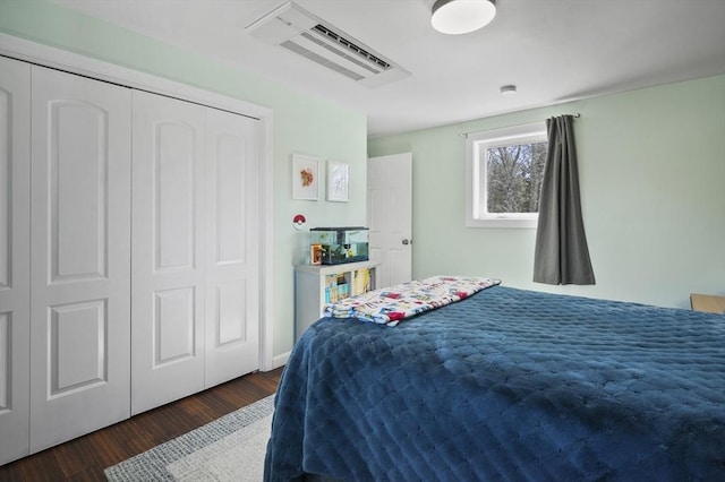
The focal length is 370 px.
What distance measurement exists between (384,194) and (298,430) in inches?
141

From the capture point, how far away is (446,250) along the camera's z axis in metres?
4.26

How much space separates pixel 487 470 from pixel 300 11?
2118 mm

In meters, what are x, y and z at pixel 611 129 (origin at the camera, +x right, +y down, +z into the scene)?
(2.16, -0.97, 3.23)

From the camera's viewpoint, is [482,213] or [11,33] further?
[482,213]

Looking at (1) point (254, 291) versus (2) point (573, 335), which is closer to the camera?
(2) point (573, 335)

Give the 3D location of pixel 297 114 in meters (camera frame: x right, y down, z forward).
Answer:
(-0.54, -1.05, 3.11)

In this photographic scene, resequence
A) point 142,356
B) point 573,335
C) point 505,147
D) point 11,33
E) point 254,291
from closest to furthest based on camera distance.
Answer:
point 573,335
point 11,33
point 142,356
point 254,291
point 505,147

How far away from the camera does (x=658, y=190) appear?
304cm

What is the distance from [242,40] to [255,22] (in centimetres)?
28

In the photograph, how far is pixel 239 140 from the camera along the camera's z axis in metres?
2.75

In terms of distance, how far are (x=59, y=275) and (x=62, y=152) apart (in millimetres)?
642

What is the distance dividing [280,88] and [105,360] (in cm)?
222

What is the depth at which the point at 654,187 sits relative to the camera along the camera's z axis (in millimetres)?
3062

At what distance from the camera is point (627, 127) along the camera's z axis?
316cm

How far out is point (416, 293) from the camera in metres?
1.84

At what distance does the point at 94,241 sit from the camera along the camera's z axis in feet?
6.75

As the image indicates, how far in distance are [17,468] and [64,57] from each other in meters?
2.02

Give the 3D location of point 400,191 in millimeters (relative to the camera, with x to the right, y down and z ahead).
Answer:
(461, -598, 4523)

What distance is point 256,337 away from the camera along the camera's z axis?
292 centimetres

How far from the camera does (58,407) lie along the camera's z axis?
6.37 ft

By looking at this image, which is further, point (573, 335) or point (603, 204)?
point (603, 204)

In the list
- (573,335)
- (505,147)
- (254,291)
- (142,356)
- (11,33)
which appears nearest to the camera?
(573,335)
